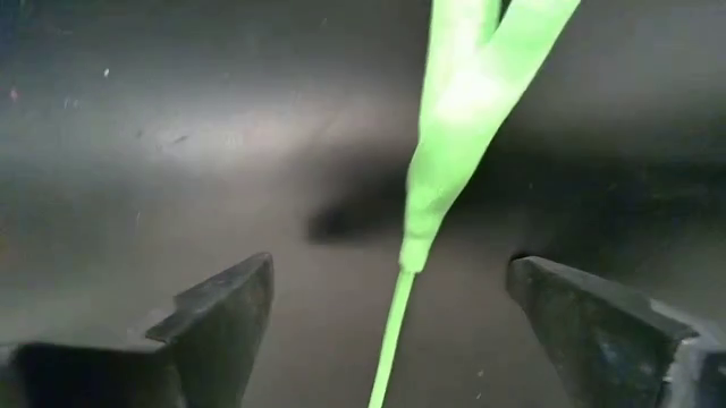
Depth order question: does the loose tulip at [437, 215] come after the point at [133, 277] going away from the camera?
Nope
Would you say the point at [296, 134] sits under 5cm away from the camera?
Nope
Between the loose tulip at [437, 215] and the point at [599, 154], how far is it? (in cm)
Roughly 4.7cm
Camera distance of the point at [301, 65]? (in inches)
Roughly 4.2in
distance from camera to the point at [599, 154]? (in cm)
Roughly 9.9cm
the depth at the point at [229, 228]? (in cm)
Roughly 12.4cm
